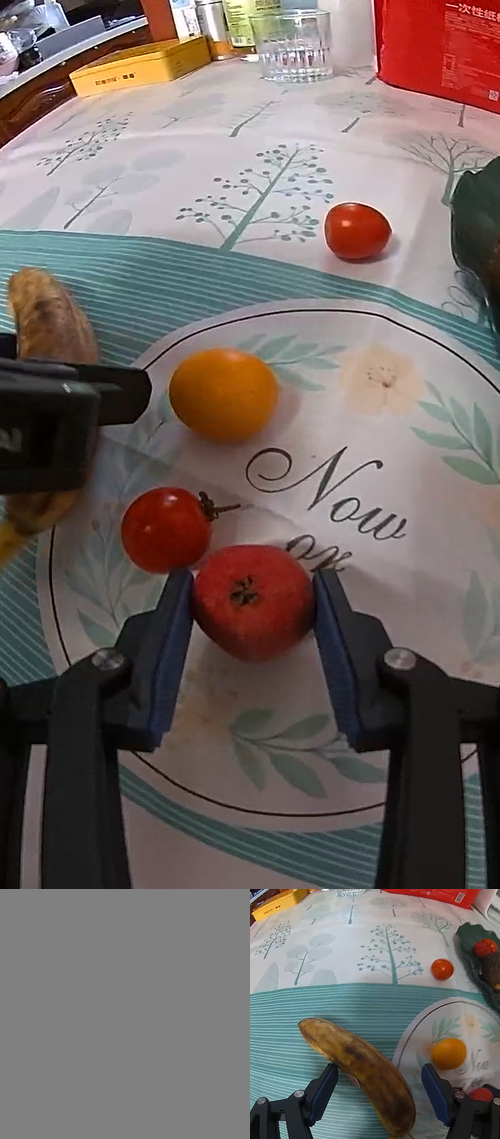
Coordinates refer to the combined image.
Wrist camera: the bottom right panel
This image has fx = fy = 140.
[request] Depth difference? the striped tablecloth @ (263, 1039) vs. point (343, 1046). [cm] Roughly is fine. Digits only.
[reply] 3
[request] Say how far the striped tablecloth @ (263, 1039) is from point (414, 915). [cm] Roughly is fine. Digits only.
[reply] 33
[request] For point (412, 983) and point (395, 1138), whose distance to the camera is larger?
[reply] point (412, 983)
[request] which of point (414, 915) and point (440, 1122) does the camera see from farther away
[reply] point (414, 915)
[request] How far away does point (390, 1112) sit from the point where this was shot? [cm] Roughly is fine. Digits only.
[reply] 9
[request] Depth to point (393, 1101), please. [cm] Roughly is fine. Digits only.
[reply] 9
